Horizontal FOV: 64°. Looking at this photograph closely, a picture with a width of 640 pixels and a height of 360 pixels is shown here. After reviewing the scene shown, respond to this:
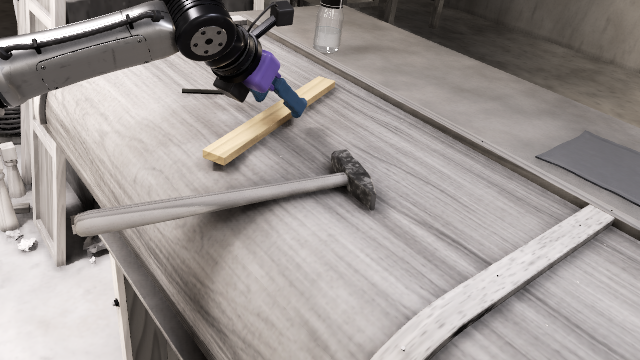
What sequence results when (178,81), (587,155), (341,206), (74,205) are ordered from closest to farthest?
1. (341,206)
2. (178,81)
3. (587,155)
4. (74,205)

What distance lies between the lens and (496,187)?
0.688 meters

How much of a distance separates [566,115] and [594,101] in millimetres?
3096

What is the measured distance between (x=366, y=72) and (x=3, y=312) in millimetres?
1400

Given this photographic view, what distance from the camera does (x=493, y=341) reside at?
457mm

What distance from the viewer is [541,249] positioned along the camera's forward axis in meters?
0.562

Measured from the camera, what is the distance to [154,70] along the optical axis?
87.9 centimetres

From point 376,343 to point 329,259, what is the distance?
0.105 meters

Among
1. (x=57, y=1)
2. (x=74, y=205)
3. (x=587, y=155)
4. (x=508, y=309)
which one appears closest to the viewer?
(x=508, y=309)

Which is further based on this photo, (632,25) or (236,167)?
(632,25)

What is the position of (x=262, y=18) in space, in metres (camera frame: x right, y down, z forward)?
(-0.208, -0.585, 1.847)

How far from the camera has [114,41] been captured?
51.9 cm

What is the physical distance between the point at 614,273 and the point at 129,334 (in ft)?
2.554

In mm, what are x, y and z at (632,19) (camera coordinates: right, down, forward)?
(2960, -1520, 4830)

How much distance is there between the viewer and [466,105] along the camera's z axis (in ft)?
4.553

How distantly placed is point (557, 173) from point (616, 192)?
0.392 ft

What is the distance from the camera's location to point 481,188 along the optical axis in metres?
0.681

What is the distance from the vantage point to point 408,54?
170.4 cm

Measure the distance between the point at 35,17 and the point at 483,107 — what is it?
4.704ft

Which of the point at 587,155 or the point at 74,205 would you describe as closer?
the point at 587,155

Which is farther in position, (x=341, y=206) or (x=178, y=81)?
(x=178, y=81)

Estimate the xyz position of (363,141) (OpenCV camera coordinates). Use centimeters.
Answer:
(6.4, -5.7, 75.3)

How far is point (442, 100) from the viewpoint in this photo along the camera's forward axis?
139.7 centimetres
